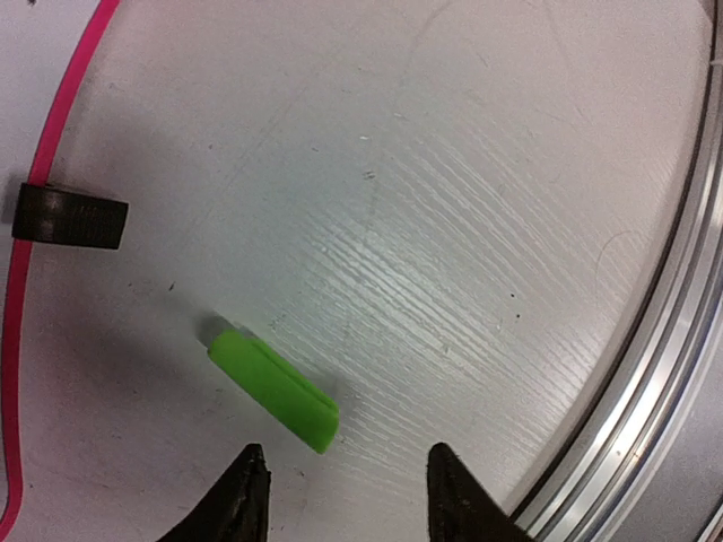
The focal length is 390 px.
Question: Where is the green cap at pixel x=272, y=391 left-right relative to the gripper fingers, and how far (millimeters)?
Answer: left by 23

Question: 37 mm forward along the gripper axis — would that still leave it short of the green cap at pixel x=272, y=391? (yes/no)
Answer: no

